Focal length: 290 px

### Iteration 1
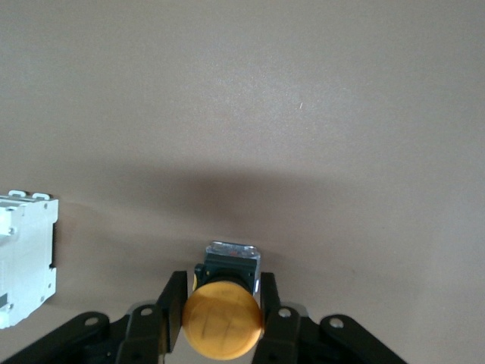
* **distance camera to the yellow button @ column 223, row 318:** 13.8cm.
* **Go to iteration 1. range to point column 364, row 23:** 19.1cm.

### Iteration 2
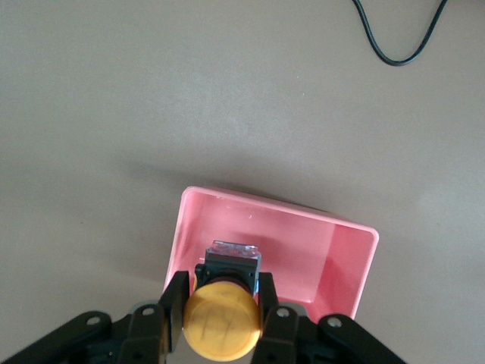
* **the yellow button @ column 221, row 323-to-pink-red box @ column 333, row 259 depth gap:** 13.0cm.
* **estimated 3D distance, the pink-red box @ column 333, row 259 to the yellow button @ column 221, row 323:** 16.0cm.

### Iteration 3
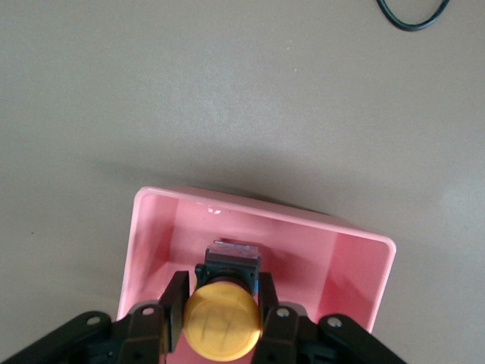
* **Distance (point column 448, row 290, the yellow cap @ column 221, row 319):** 20.2cm.

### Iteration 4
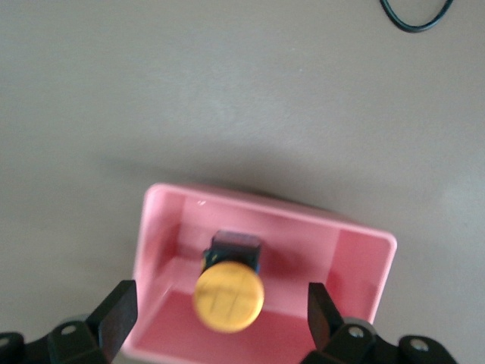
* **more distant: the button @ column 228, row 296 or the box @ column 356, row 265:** The box.

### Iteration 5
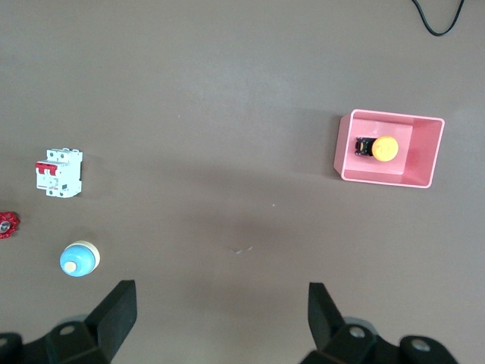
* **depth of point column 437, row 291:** 57.2cm.
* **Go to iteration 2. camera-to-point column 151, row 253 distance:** 28.5cm.
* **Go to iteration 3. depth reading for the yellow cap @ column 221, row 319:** 13.8cm.
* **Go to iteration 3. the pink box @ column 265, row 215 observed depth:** 16.4cm.
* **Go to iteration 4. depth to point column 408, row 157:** 22.7cm.
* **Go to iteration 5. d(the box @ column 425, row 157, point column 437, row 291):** 28.5cm.
